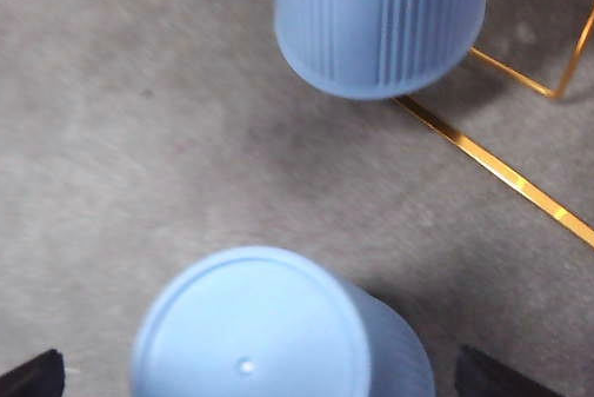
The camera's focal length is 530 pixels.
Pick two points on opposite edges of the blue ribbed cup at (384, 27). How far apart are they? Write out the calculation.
Physical span: about 7.3 cm
Endpoints: (275, 27), (480, 27)
Span in pixels = 480 - 275 = 205 px
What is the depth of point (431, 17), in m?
0.169
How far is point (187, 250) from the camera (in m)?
0.251
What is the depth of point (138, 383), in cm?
12.5
